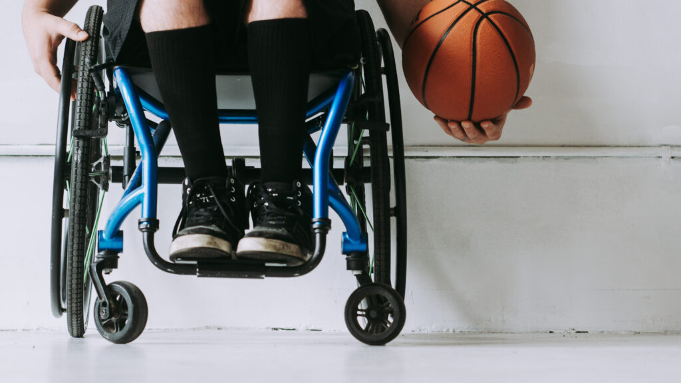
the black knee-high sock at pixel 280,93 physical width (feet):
0.3
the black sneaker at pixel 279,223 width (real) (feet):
0.3
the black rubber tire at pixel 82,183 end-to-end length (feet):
2.0
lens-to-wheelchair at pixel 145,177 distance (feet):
5.2
